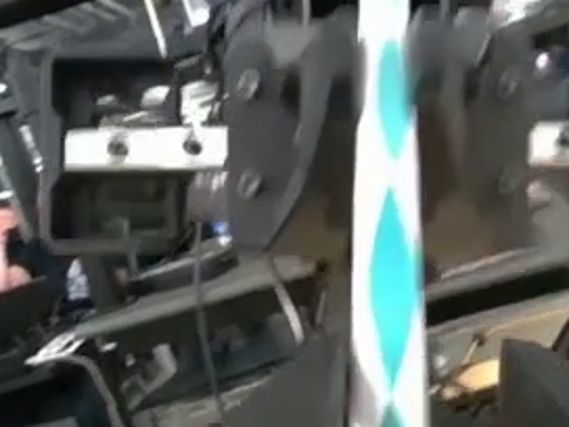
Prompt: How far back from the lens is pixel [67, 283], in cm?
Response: 226.9

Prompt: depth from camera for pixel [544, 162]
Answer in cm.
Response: 18.8

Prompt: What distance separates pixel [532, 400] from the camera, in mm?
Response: 85

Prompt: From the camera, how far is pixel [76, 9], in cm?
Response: 346.3

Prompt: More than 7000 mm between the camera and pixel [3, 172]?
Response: No

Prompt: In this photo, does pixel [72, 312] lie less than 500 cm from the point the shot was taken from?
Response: Yes

